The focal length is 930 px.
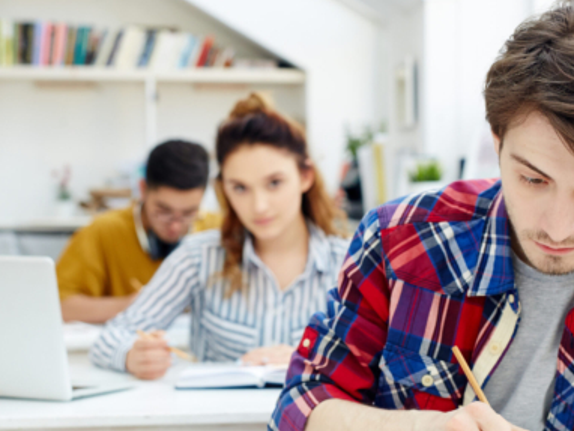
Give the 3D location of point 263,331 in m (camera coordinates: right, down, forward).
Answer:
(-0.06, 0.28, 2.20)

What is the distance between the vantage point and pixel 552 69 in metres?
1.06

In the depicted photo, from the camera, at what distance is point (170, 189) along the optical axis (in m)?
2.99

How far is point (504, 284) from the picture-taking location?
126 cm

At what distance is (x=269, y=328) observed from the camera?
2.20m

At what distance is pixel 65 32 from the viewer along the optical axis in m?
4.85

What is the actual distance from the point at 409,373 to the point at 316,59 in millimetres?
3733

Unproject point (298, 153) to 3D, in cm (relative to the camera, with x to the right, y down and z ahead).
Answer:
(3, -15, 226)

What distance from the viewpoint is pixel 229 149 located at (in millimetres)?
2251

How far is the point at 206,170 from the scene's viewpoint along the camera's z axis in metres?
3.05

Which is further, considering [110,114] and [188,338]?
[110,114]

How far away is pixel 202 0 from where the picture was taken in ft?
15.4

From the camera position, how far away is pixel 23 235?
181 inches

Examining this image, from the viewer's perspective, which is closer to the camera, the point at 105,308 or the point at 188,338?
the point at 188,338

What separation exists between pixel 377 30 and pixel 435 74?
5.13 feet

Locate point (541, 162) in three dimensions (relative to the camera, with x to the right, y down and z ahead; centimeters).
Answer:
(29, -6, 108)

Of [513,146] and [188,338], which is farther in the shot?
[188,338]

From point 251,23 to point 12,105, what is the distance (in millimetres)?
1415

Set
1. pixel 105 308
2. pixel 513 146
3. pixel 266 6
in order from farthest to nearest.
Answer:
1. pixel 266 6
2. pixel 105 308
3. pixel 513 146

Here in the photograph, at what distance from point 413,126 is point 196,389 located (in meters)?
2.05

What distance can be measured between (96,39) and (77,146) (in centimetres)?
60

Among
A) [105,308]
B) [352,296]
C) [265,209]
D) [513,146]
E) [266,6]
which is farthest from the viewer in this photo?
[266,6]

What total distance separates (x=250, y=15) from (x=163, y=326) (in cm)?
283
